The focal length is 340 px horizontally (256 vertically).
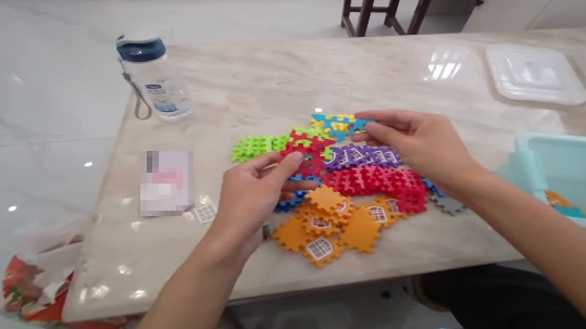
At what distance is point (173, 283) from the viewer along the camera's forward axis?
1.077ft

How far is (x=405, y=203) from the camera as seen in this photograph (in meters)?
0.535

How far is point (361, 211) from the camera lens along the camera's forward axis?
532mm

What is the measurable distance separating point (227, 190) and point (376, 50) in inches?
25.18

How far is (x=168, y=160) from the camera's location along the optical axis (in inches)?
23.55

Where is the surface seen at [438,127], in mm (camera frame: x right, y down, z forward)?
(149, -51, 339)

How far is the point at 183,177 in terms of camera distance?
22.77 inches

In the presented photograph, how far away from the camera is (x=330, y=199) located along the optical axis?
53.5 cm

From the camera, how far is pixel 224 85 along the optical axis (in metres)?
0.708

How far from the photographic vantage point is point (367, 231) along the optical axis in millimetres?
511

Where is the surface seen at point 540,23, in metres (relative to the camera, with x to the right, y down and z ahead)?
(0.774, -0.578, 0.943)

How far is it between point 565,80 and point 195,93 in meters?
0.820

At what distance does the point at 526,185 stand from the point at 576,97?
461mm

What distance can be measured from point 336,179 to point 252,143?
0.165m

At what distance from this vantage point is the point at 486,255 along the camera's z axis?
0.514 m

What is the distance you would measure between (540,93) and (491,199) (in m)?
0.591

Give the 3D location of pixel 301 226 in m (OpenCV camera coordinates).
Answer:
(0.015, 0.113, 0.523)
